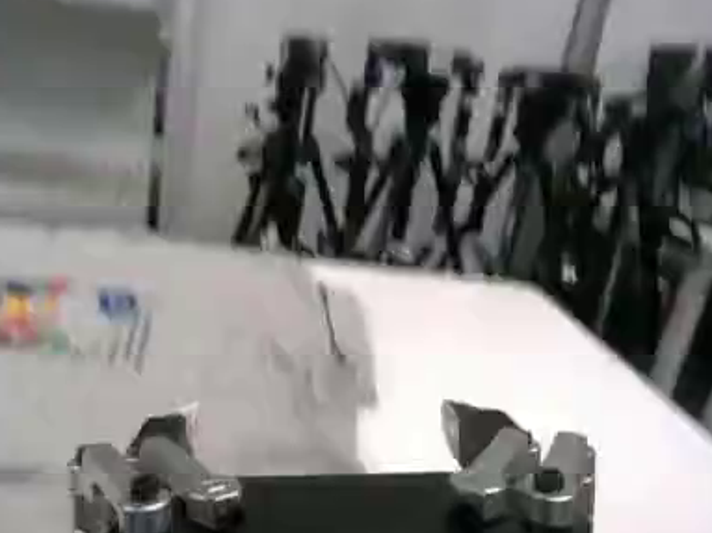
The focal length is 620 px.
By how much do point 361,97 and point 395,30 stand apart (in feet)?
1.634

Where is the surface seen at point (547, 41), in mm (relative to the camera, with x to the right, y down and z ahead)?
(524, -618, 1760)

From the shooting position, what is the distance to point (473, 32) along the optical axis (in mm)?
1697

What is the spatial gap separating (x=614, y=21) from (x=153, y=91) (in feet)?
4.190

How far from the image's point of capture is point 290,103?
110.4 centimetres

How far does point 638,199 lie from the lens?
4.422ft

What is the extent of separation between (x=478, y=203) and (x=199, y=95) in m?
0.750

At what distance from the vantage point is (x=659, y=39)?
1.797 metres

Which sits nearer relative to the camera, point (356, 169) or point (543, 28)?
point (356, 169)

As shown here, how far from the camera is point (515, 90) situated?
4.470ft

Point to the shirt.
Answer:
[25, 385]

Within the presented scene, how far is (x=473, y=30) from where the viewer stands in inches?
66.81

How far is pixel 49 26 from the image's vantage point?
4.142 ft

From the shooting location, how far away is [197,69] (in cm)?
154.4

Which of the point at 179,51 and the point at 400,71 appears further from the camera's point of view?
the point at 179,51

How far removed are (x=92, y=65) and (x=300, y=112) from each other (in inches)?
20.96

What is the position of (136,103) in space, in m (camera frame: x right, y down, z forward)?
(-0.482, -0.358, 1.330)

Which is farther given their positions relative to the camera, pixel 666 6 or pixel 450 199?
pixel 666 6
